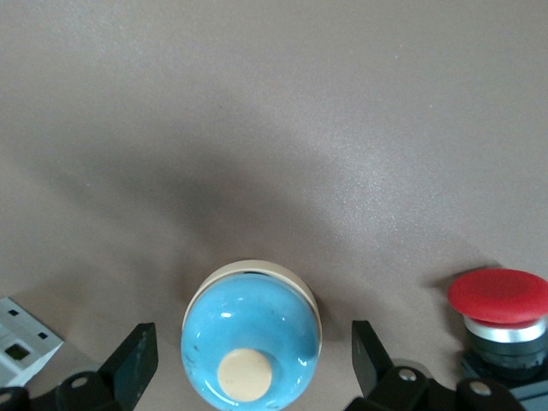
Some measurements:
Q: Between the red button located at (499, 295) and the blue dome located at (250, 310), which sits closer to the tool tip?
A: The blue dome — that one's closer.
